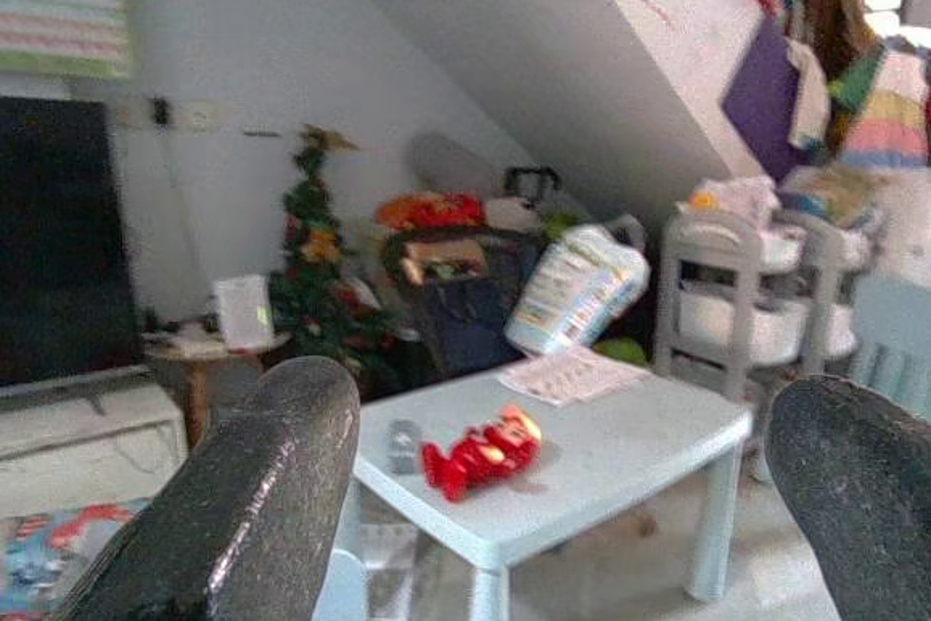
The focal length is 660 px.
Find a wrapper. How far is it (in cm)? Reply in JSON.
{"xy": [479, 452], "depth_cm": 94.2}
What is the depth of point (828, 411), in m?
0.09
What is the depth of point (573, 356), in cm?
150.6
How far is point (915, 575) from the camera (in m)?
0.07
